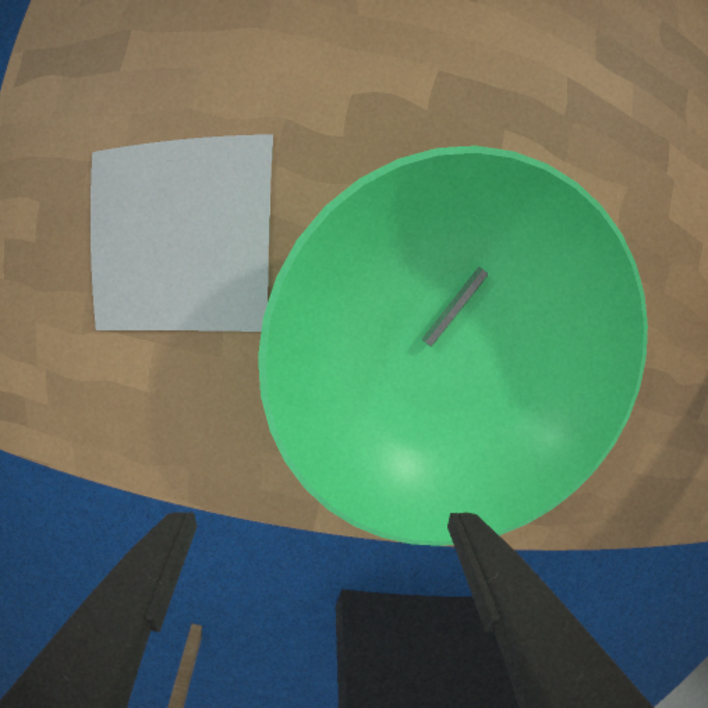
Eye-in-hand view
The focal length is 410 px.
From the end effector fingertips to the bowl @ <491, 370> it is 14.5 cm.
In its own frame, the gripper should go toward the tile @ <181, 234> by 7.2 cm to the left and 8.1 cm up.
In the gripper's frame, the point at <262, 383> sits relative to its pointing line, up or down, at 1.9 cm up.
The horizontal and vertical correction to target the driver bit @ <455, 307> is 6.7 cm to the right and 4.3 cm up.
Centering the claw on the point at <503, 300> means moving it 9.7 cm to the right and 4.7 cm up.
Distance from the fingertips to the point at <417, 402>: 12.2 cm.
